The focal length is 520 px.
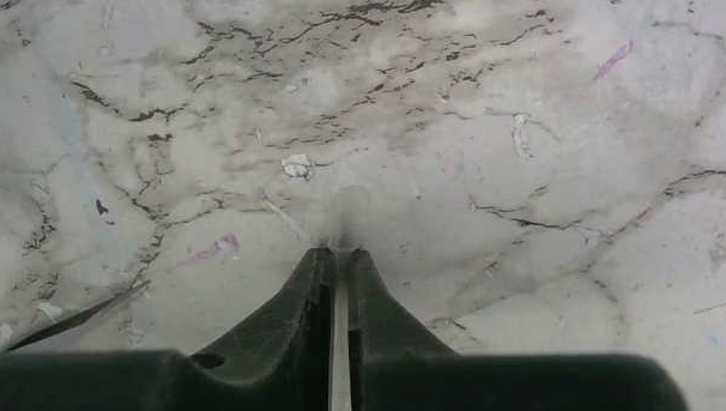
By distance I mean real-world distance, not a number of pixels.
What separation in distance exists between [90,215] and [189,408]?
138 millimetres

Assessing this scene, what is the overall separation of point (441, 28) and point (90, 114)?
0.315ft

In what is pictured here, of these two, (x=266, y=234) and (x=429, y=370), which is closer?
(x=429, y=370)

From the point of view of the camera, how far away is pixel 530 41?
0.401ft

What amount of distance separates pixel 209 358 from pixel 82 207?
10.2 cm

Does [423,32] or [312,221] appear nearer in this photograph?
[423,32]

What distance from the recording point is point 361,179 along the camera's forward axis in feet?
0.46

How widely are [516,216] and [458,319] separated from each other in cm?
3.7

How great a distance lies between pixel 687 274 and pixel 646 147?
41mm

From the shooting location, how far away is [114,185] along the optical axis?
0.488 ft

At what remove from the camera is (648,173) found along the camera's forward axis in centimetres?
13.3

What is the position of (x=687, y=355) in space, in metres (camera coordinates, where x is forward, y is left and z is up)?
(0.155, -0.097, -0.045)

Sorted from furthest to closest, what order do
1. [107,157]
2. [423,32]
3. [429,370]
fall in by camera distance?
1. [107,157]
2. [423,32]
3. [429,370]

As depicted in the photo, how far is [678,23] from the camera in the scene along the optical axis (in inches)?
4.63

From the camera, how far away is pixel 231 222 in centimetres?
15.0

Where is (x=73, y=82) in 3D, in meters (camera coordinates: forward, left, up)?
(0.137, 0.077, 0.033)

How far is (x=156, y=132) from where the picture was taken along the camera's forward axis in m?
0.14

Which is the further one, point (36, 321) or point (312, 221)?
point (36, 321)

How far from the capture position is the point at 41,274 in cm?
16.5

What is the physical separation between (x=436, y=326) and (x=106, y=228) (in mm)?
104

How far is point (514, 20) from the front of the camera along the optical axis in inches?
4.75

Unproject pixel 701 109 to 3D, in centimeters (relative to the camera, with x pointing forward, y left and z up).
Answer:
(12.5, -8.2, 2.3)

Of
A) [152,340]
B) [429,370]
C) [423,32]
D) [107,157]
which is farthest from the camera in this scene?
[152,340]
